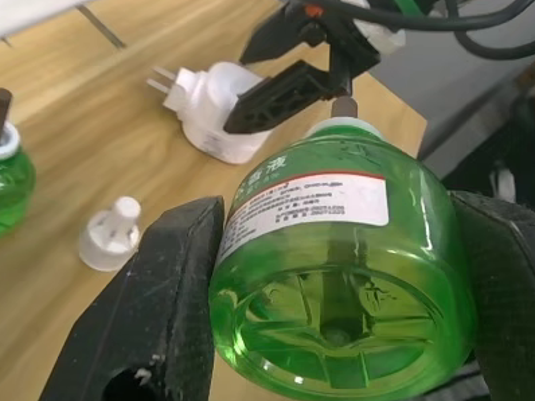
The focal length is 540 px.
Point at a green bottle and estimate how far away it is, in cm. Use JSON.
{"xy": [343, 304], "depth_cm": 8.0}
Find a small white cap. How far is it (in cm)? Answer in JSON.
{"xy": [110, 237], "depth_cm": 26.3}
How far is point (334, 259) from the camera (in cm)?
7.5
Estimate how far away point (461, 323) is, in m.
0.081
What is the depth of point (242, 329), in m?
0.086
